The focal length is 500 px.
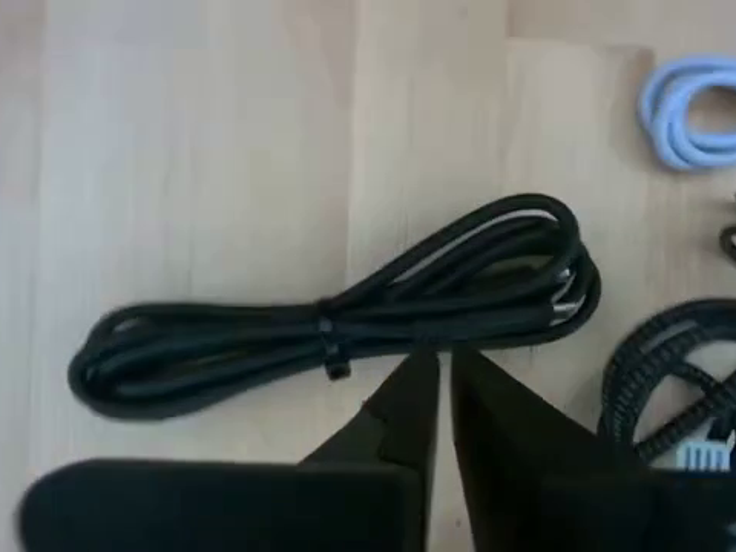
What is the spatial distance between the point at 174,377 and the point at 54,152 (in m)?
0.081

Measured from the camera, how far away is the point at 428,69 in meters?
0.157

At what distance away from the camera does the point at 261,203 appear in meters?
0.157

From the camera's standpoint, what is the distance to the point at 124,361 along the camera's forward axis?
14.1cm

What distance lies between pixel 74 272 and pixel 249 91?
0.078 m

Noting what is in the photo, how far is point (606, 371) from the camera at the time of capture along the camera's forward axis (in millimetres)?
147

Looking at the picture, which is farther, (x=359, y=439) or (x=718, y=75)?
(x=718, y=75)

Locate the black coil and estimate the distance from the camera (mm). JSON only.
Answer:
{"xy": [693, 385], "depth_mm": 151}

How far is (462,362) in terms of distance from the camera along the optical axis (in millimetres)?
92

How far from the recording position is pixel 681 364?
0.146 meters

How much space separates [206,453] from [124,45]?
0.424 feet

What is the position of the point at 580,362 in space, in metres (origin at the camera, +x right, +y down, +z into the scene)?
(0.067, 0.027, 0.153)

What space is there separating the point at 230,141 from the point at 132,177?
0.032 m

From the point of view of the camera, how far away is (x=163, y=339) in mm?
141

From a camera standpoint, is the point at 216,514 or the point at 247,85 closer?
the point at 216,514

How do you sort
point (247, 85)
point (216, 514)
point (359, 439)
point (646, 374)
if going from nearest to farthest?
point (216, 514), point (359, 439), point (646, 374), point (247, 85)

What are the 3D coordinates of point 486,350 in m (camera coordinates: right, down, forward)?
(0.037, 0.023, 0.152)

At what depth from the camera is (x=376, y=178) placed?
0.515 ft
